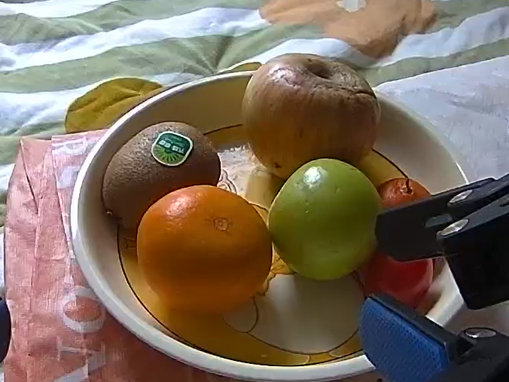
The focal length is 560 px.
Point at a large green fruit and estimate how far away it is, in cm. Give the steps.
Position in the image: (323, 212)
Edge pixels: (315, 279), (332, 159)
Span in the image = sqrt((332 - 315)^2 + (279 - 159)^2) = 121 px
Physical span: about 5.3 cm
Depth = focal length * physical span / span in the image = 560 * 5.3 / 121 = 24.5 cm
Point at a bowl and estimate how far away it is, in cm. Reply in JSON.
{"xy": [298, 331], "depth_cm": 23.5}
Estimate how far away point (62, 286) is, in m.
0.254
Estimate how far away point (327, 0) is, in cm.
86.3
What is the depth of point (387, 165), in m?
0.306
